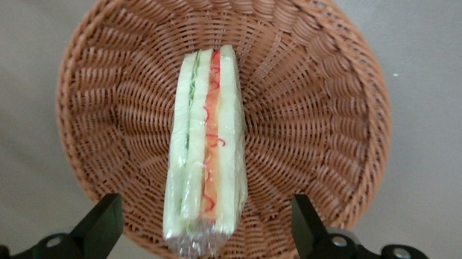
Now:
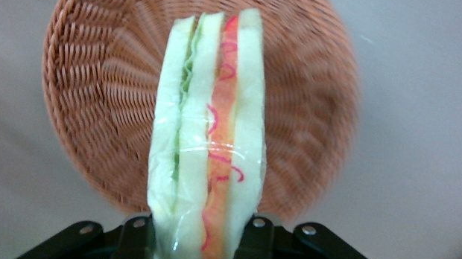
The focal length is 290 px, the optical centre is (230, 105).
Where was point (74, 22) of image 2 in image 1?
[93, 47]
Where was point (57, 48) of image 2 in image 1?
[73, 73]
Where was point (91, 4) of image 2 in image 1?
[112, 29]
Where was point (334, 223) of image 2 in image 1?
hidden
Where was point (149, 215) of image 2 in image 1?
on the gripper
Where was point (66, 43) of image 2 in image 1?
[84, 67]
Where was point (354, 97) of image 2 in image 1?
[385, 139]
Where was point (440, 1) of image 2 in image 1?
out of view
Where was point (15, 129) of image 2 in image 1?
[21, 147]
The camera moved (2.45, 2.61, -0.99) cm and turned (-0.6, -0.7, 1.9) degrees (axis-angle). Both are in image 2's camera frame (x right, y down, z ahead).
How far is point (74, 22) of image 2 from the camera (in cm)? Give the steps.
Match in image 1: (93, 47)
Lens distortion: small
Corrected for the turn = (93, 47) rotated by (0.6, 0.7, -1.9) degrees = (95, 49)
Disparity in y = 49 - 22 = 27 px
Pixels from centre = 49 - 105 = -56 px
Depth = (focal length * move down - pixels from centre * move ahead) / disparity = (290 * 2.61 - (-56) * (-0.99)) / 27 = (756.9 - 55.44) / 27 = 701.46 / 27 = 26.0 cm
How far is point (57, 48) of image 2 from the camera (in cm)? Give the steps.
Match in image 1: (73, 73)
Lens distortion: small
Corrected for the turn = (73, 73) rotated by (0.6, 0.7, -1.9) degrees = (76, 75)
Disparity in y = 75 - 48 = 27 px
Pixels from centre = 75 - 105 = -30 px
Depth = (focal length * move down - pixels from centre * move ahead) / disparity = (290 * 2.61 - (-30) * (-0.99)) / 27 = (756.9 - 29.7) / 27 = 727.2 / 27 = 26.9 cm
